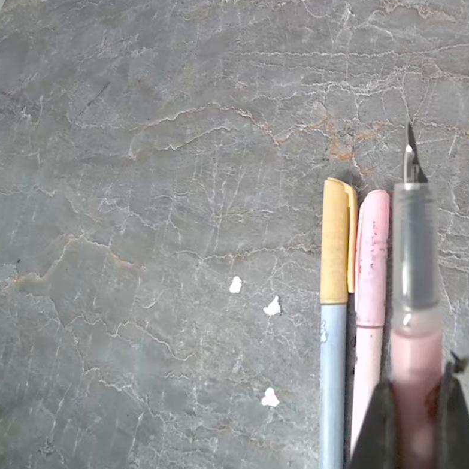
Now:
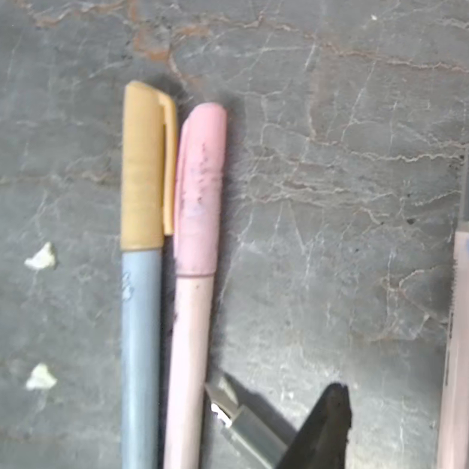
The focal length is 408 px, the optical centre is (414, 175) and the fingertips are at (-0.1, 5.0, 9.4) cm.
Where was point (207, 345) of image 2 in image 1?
[378, 386]
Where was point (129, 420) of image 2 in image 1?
[324, 441]
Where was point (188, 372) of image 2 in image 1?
[364, 407]
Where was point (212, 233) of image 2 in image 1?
[381, 292]
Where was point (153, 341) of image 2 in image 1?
[340, 378]
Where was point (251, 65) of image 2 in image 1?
[408, 156]
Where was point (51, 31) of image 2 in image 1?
[282, 146]
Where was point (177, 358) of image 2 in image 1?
[357, 394]
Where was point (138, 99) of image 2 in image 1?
[332, 190]
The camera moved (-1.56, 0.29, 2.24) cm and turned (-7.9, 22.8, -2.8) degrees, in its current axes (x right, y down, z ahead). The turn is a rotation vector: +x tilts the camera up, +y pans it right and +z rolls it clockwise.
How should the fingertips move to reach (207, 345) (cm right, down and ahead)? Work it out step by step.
In image 1: (378, 386)
Lens distortion: small, but non-square pixels can throw off triangulation
Depth: about 14.3 cm
Right of the camera: about -7.3 cm
Down from the camera: about 5.6 cm
From the fingertips = (right, down, depth) - fingertips = (-7.3, 5.6, 14.3) - (-0.1, 5.0, 9.4) = (-7.2, 0.6, 4.9) cm
Between the fingers? no
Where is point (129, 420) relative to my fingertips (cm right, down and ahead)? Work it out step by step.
In image 1: (324, 441)
Lens distortion: small, but non-square pixels can throw off triangulation
Depth: about 13.7 cm
Right of the camera: about -9.7 cm
Down from the camera: about 7.7 cm
From the fingertips = (right, down, depth) - fingertips = (-9.7, 7.7, 13.7) - (-0.1, 5.0, 9.4) = (-9.6, 2.7, 4.3) cm
Between the fingers? no
